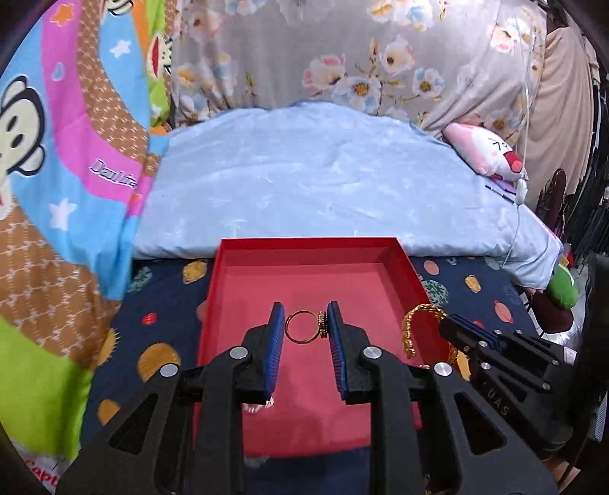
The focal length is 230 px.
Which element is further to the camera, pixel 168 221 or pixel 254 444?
pixel 168 221

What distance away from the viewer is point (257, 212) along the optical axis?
360 mm

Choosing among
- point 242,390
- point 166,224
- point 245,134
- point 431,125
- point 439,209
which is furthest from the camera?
point 431,125

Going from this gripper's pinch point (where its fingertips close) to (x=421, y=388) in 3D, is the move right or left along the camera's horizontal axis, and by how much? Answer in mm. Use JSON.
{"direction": "right", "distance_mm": 38}

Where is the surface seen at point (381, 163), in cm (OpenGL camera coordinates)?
(20.8, 22.7, -58.5)

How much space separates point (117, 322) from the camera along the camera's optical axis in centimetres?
22.6

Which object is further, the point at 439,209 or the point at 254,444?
the point at 439,209

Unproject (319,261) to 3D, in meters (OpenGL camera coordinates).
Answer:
(0.021, -0.019, -0.324)

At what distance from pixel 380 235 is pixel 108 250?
40.1cm

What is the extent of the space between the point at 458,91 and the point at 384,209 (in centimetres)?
94.0

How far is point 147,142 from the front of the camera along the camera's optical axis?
416mm

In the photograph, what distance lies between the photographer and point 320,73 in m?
0.772

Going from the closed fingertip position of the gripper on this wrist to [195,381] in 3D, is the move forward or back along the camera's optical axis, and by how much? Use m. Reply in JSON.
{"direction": "back", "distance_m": 0.068}

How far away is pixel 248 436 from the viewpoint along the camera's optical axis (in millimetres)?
159

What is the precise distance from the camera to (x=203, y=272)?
0.993 feet

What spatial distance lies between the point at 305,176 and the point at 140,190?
330mm

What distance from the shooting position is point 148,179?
1.251 feet

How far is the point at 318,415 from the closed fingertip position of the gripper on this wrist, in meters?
0.137

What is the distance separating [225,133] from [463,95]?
1.063 m

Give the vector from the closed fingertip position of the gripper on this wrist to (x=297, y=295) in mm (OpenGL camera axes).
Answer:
(-8, -26, -160)

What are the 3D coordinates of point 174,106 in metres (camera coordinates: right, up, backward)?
(-0.509, 0.551, -0.686)

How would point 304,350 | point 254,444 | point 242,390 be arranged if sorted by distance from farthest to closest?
point 304,350 > point 254,444 > point 242,390

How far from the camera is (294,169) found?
48.3cm

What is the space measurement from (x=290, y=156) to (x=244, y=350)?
20.99 inches

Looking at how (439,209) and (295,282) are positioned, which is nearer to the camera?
(295,282)

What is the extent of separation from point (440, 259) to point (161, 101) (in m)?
0.920

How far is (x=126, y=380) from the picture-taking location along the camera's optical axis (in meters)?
0.173
